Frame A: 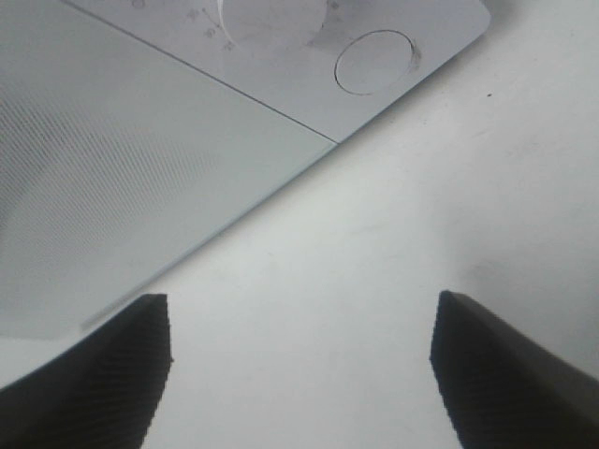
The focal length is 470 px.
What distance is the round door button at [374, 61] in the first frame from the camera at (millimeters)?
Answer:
214 mm.
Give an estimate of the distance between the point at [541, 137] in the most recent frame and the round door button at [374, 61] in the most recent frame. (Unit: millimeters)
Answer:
78 mm.
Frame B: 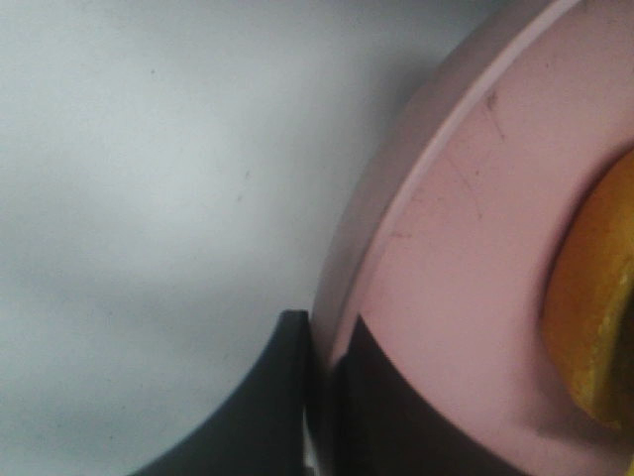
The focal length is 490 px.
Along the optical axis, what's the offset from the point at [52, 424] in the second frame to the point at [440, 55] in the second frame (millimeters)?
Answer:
34 mm.
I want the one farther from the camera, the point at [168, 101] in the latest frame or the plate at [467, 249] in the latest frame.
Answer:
The point at [168, 101] in the latest frame.
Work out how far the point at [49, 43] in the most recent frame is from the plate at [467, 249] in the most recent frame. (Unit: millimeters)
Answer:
142 mm.
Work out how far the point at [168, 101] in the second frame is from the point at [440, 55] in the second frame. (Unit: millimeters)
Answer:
124 mm.
